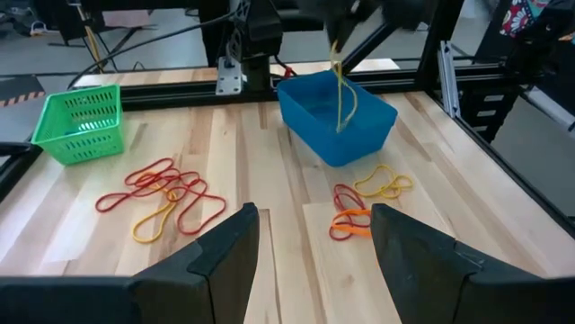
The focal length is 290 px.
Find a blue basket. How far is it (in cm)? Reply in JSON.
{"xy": [308, 91], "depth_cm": 54.8}
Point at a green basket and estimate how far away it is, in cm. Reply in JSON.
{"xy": [78, 134], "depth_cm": 41.3}
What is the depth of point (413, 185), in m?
0.415
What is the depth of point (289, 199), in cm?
39.6
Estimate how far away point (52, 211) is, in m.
0.378
